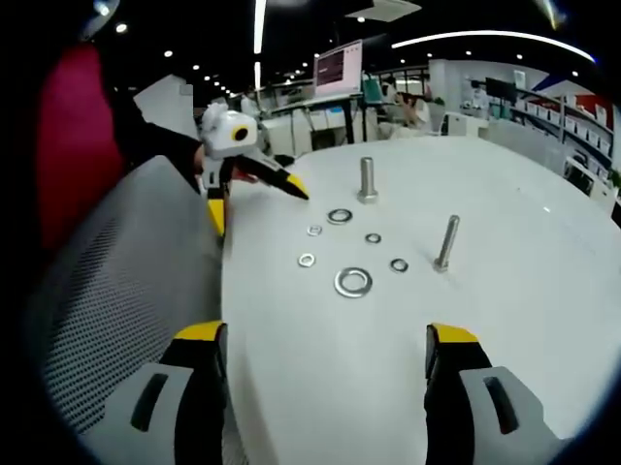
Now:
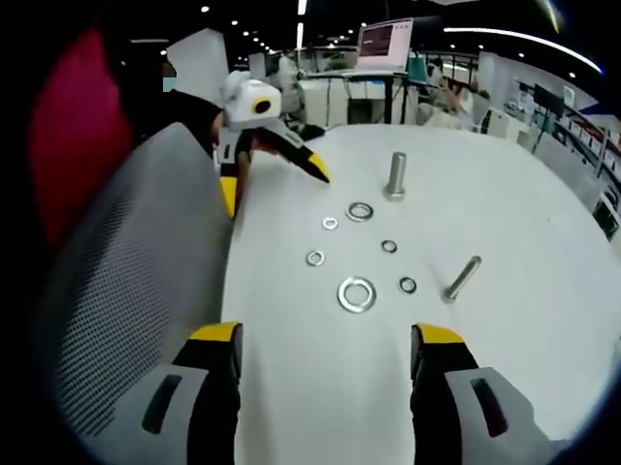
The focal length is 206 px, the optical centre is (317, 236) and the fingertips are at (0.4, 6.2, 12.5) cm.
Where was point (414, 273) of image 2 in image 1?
[403, 255]
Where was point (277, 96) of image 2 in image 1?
[253, 124]
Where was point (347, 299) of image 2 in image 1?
[344, 287]
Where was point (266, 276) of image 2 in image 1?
[261, 283]
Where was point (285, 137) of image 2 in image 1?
[263, 162]
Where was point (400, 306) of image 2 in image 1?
[396, 284]
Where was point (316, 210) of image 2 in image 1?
[300, 222]
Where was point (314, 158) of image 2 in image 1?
[292, 178]
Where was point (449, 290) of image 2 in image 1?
[439, 258]
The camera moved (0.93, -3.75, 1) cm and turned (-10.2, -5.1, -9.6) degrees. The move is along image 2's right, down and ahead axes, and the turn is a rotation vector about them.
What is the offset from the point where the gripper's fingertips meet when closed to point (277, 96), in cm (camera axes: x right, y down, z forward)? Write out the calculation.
Match in image 1: (253, 124)
Lens distortion: too large to triangulate
Estimated depth ≈ 20.5 cm
Right of the camera ≈ -4.8 cm
Down from the camera ≈ -17.0 cm
From the fingertips = (right, down, depth) - fingertips = (-4.8, -17.0, 20.5) - (0.4, 6.2, 12.5) = (-5.2, -23.2, 8.0) cm
If I closed now, would that point be between the fingertips? no
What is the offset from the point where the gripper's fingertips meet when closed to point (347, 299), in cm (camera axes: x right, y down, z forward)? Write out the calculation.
Match in image 1: (344, 287)
Lens distortion: small
Corrected for the turn = (344, 287) rotated by (10.2, 5.1, 9.6) degrees = (356, 255)
Disparity in y = 255 - 299 = -44 px
Pixels from centre = 255 - 236 = 19 px
Depth = (focal length × move down - pixels from centre × move ahead) / disparity = (206 × (-3.75) - 19 × 1) / (-44) = (-772.5 - 19) / (-44) = -791.5 / (-44) = 18.0 cm
Right of the camera ≈ 2.8 cm
Down from the camera ≈ 5.8 cm
From the fingertips = (right, down, depth) - fingertips = (2.8, 5.8, 18.0) - (0.4, 6.2, 12.5) = (2.4, -0.4, 5.5) cm
If I closed now, would that point be between the fingertips? no
